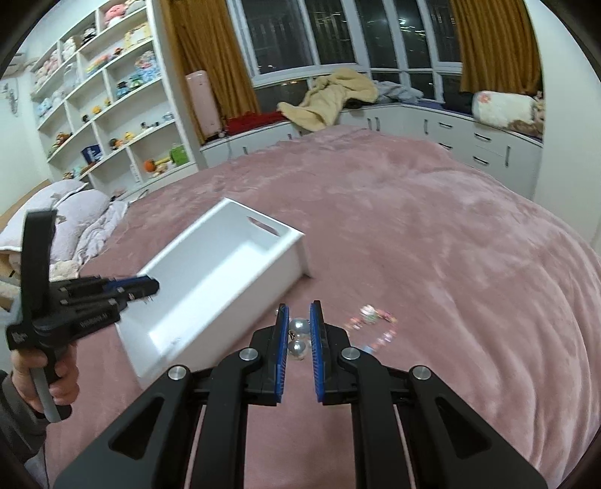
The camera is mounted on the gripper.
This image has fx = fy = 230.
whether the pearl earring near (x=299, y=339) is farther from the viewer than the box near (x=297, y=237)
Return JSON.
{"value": false}
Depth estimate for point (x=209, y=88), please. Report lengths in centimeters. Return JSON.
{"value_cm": 138.8}
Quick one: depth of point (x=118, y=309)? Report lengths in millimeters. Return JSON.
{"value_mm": 143}
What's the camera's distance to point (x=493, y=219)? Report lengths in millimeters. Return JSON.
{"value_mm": 356}
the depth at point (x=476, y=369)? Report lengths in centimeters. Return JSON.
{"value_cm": 18.8}
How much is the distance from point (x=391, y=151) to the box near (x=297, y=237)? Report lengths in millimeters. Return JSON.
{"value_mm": 487}
